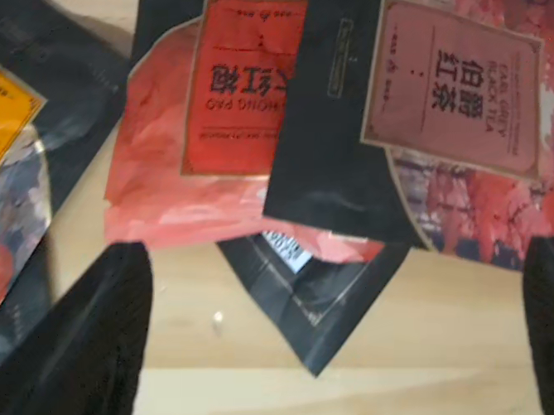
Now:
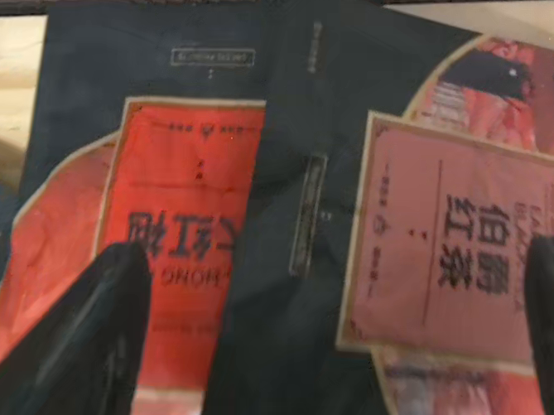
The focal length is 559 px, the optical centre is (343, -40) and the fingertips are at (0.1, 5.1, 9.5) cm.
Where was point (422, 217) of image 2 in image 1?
[420, 62]
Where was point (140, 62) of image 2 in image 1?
out of view
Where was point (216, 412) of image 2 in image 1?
[277, 186]
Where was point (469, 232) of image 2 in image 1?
[454, 75]
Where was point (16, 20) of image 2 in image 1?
out of view
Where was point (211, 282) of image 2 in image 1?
[272, 108]
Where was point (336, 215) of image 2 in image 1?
[359, 59]
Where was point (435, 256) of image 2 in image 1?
[429, 88]
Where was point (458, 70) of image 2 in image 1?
out of view
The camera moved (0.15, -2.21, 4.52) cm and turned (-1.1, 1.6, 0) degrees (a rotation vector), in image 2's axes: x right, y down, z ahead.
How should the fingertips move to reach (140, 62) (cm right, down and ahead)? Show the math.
Same point in image 1: out of view, so can't triangulate
Estimated depth ≈ 12.8 cm
Right of the camera = (x − centre x) × depth ÷ focal length = (140 − 343) × 12.8 ÷ 559 = -4.6 cm
Down from the camera = (y − centre y) × depth ÷ focal length = (62 − (-40)) × 12.8 ÷ 559 = 2.3 cm
Offset = (right, down, depth) − fingertips = (-4.6, 2.3, 12.8) − (0.1, 5.1, 9.5) = (-4.7, -2.8, 3.3) cm
If I closed now, would that point be between the fingertips? no
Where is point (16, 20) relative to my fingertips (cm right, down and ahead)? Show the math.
Same point in image 1: out of view, so can't triangulate
Estimated depth ≈ 13.0 cm
Right of the camera = (x − centre x) × depth ÷ focal length = (16 − 343) × 13.0 ÷ 559 = -7.6 cm
Down from the camera = (y − centre y) × depth ÷ focal length = (20 − (-40)) × 13.0 ÷ 559 = 1.4 cm
Offset = (right, down, depth) − fingertips = (-7.6, 1.4, 13.0) − (0.1, 5.1, 9.5) = (-7.7, -3.7, 3.5) cm
If I closed now, would that point be between the fingertips? no
